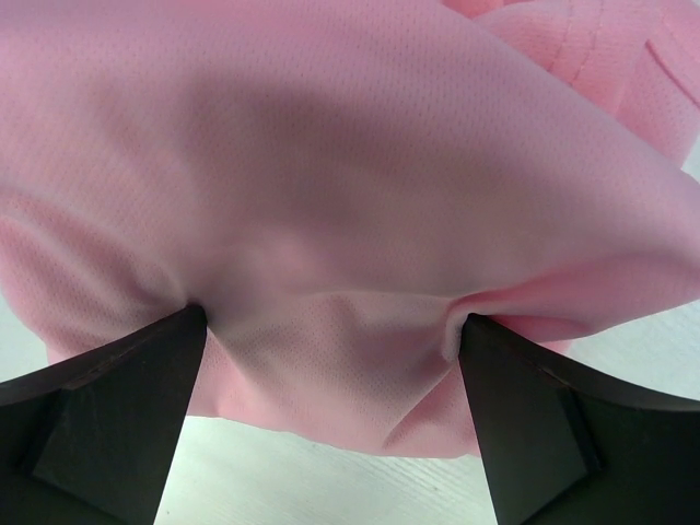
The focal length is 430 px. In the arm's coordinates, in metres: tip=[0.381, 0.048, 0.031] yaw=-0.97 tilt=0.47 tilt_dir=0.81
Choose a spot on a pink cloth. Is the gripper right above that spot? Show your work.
Pink cloth: pixel (348, 175)
Where the gripper would land: (329, 318)
Error right in the image ≈ 0.008 m
Error up in the image ≈ 0.055 m
Image right, in the arm's axes = (cos(yaw), sin(yaw)) = (cos(-0.97), sin(-0.97)) = (0.565, -0.825)
Image up, in the arm's axes = (-sin(yaw), cos(yaw)) = (0.825, 0.565)
Move = error right · image right + error up · image up = 0.008 · (0.565, -0.825) + 0.055 · (0.825, 0.565) = (0.050, 0.024) m
Target = tip + move = (0.381, 0.048) + (0.050, 0.024) = (0.431, 0.072) m
Distance to move = √(0.050² + 0.024²) = 0.055 m
Lined up (within 0.02 m)? 0.055 ≥ 0.02, so no
